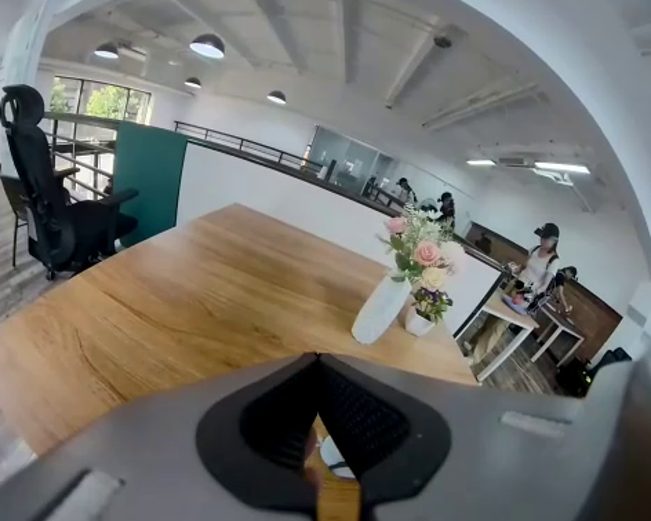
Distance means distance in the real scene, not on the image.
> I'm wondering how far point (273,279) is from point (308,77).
roughly 6.00 metres
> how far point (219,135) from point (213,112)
Looks like 0.75 metres.
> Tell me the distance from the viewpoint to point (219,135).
Maybe 4.99 metres.
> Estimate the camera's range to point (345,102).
Maybe 4.52 metres.
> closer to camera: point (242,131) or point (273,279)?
Pretty sure it's point (273,279).
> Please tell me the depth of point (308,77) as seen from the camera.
Estimated at 4.25 metres.
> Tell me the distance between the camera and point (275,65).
4.03 metres.
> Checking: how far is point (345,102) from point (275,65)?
My estimate is 2.10 metres.
